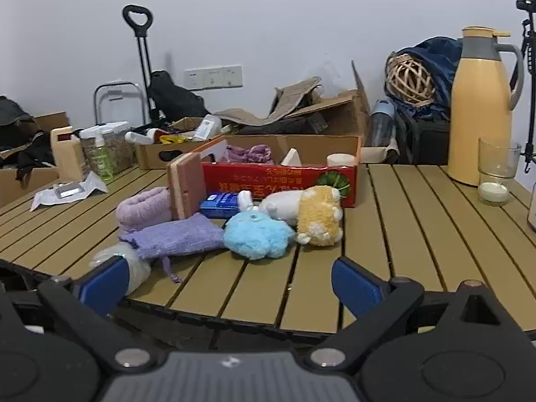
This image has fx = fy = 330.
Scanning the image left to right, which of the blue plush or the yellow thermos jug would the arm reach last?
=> the yellow thermos jug
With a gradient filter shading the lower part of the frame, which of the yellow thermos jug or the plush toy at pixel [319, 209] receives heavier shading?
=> the plush toy
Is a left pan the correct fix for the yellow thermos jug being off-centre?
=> no
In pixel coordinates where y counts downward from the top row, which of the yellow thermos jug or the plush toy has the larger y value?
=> the plush toy
